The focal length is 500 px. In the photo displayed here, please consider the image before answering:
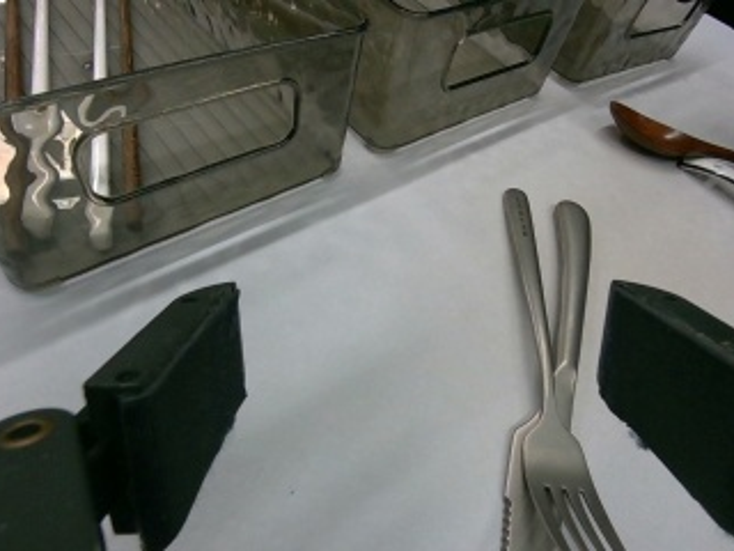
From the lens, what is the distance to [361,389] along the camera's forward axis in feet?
0.609

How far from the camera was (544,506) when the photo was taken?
0.166 meters

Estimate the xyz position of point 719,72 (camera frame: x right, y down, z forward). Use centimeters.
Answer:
(30.3, -17.5, 41.6)

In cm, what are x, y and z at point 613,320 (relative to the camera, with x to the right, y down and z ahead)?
(4.6, 0.8, 9.2)

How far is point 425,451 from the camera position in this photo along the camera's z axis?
17.5cm

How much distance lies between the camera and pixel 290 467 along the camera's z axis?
16.5 cm

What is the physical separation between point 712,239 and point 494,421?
7.43 inches

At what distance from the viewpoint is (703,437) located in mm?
73

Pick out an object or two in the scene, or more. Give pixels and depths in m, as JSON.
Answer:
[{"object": "fork", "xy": [553, 448], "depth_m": 0.179}]

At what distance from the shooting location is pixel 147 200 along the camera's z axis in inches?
7.42

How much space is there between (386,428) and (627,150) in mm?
251

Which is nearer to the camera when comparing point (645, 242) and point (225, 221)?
point (225, 221)

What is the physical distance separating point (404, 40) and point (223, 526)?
200mm

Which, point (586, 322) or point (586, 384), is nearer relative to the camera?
point (586, 384)

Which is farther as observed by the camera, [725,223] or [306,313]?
[725,223]

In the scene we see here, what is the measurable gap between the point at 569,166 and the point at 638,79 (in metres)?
0.150

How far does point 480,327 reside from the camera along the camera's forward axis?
212 millimetres

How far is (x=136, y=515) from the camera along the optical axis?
68 mm
